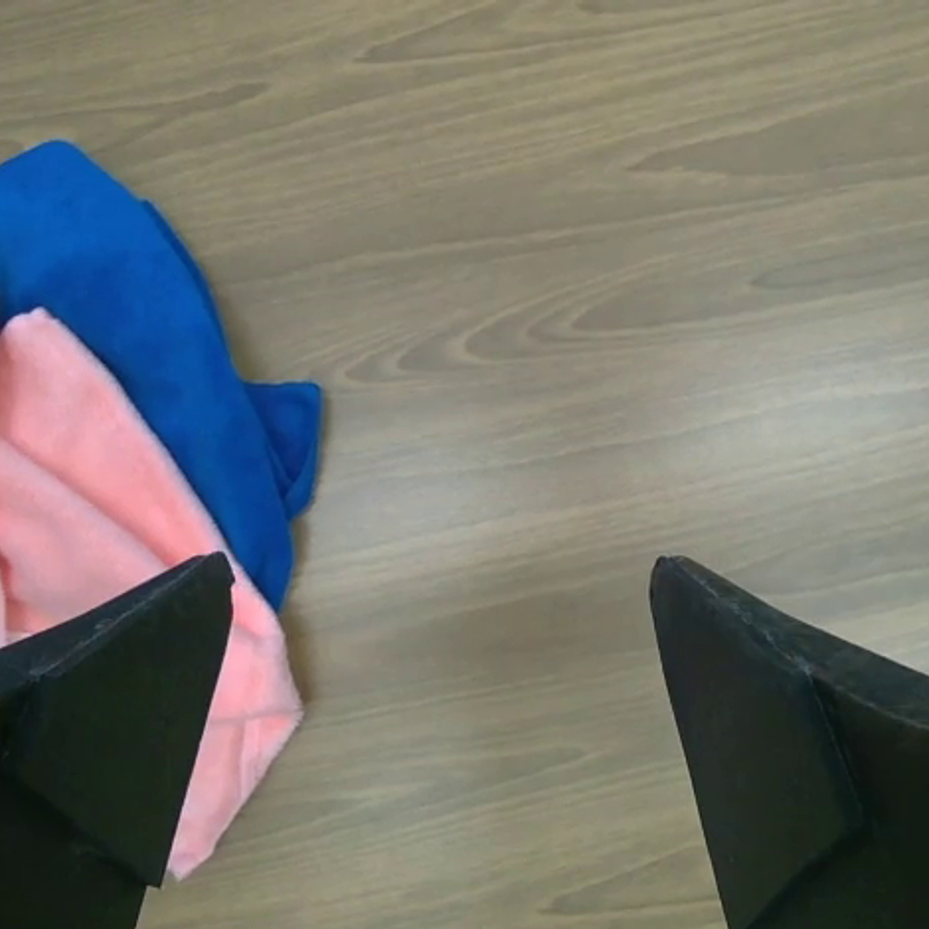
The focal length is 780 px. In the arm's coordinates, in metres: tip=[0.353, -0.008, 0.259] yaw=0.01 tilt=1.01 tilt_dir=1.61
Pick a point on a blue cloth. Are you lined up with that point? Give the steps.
Blue cloth: pixel (72, 246)
Spot straight below the gripper: (480, 576)
Offset right in the image ≈ -0.190 m
Offset up in the image ≈ 0.156 m
Image right, in the arm's axes = (cos(yaw), sin(yaw)) = (cos(0.01), sin(0.01)) = (1.000, 0.010)
Image up, in the arm's axes = (-sin(yaw), cos(yaw)) = (-0.010, 1.000)
Move = offset right × image right + offset up × image up = -0.190 × (1.000, 0.010) + 0.156 × (-0.010, 1.000) = (-0.192, 0.154) m
Goal = tip + move = (0.353, -0.008) + (-0.192, 0.154) = (0.161, 0.146) m
Length of the move = √((-0.192)² + 0.154²) = 0.246 m
Lined up (within 0.02 m)? 0.246 ≥ 0.02, so no
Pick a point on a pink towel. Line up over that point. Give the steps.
Pink towel: pixel (26, 499)
Spot straight below the gripper: (480, 576)
Offset right in the image ≈ -0.205 m
Offset up in the image ≈ 0.035 m
Image right, in the arm's axes = (cos(yaw), sin(yaw)) = (cos(0.01), sin(0.01)) = (1.000, 0.010)
Image up, in the arm's axes = (-sin(yaw), cos(yaw)) = (-0.010, 1.000)
Move = offset right × image right + offset up × image up = -0.205 × (1.000, 0.010) + 0.035 × (-0.010, 1.000) = (-0.205, 0.033) m
Goal = tip + move = (0.353, -0.008) + (-0.205, 0.033) = (0.148, 0.025) m
Length of the move = √((-0.205)² + 0.033²) = 0.208 m
Lined up before the move (within 0.02 m)? 0.208 ≥ 0.02, so no
